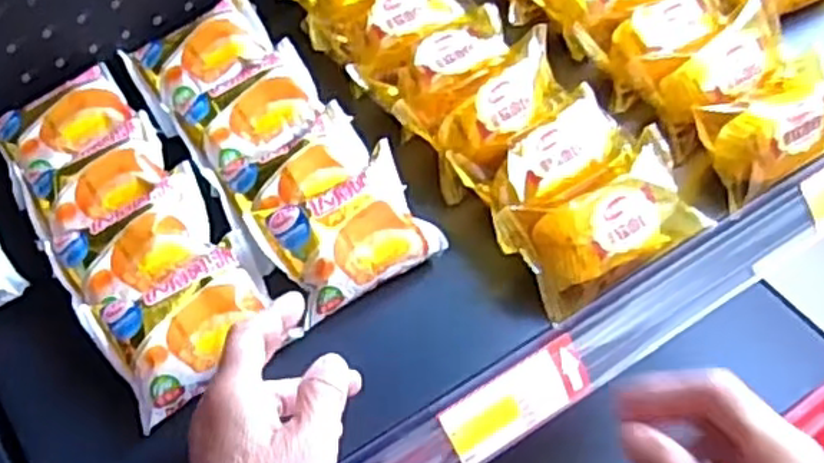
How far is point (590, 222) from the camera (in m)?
0.475
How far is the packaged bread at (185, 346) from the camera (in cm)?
46.7
